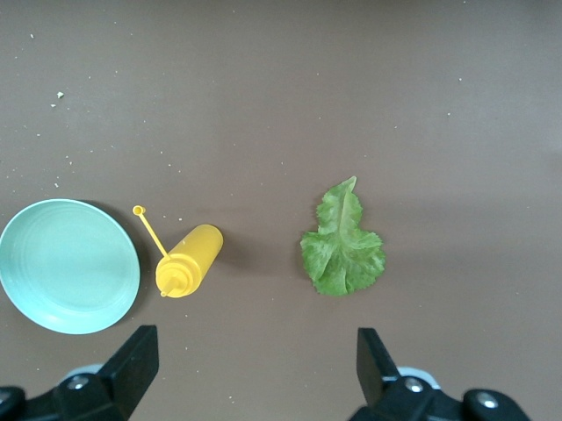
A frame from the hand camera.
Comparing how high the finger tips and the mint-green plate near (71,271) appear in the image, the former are lower.
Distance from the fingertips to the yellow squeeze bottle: 20cm.
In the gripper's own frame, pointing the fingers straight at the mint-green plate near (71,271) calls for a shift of 29cm left and 6cm down.
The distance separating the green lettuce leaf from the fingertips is 33cm.
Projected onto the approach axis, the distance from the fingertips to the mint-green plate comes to 32cm.
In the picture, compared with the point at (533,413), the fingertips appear higher.
